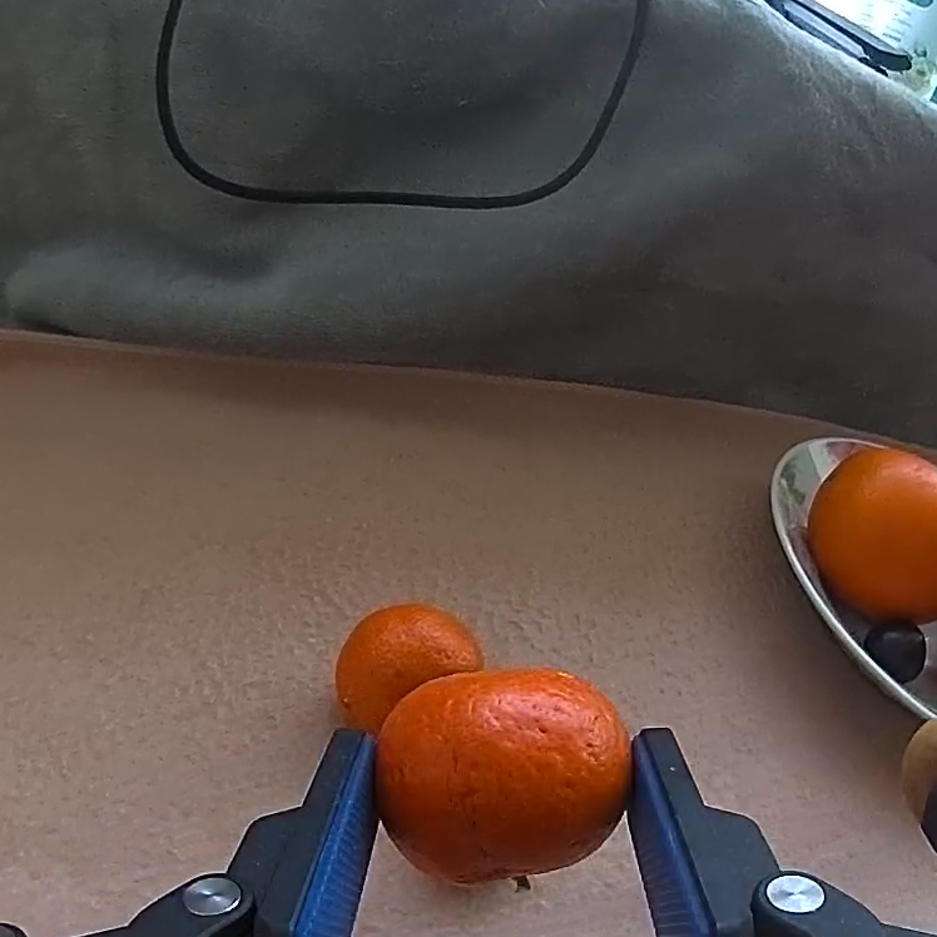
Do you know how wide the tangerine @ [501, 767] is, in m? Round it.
Around 0.04 m, I'd say.
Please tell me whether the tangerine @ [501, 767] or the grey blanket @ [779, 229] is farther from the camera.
The grey blanket, I'd say.
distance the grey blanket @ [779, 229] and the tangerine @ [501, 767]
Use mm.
Around 260 mm, point to point.
